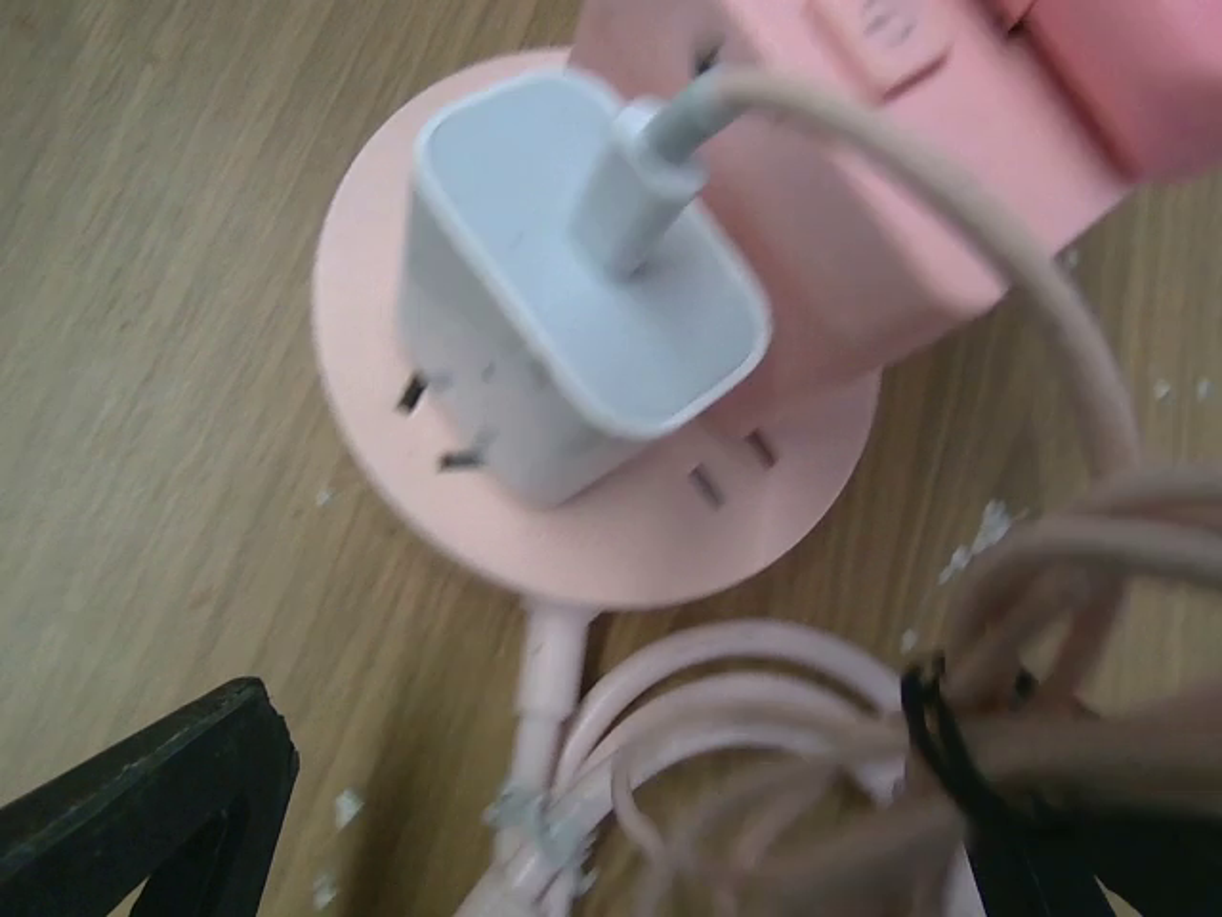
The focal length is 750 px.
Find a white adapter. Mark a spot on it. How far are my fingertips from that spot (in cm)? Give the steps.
Where the fingertips would meet: at (617, 718), depth ≈ 9.6 cm
White adapter: at (566, 352), depth ≈ 7.8 cm
Forward = object depth - fingertip depth = 7.8 - 9.6 = -1.8 cm
Right of the fingertips ≈ -0.5 cm
Down from the fingertips ≈ -4.4 cm
Straight-line distance = sqrt(forward^2 + right^2 + down^2) = sqrt((-1.8)^2 + (-0.5)^2 + (-4.4)^2) = 4.8 cm
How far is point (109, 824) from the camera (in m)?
0.06
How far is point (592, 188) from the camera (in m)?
0.07
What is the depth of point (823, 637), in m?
0.15
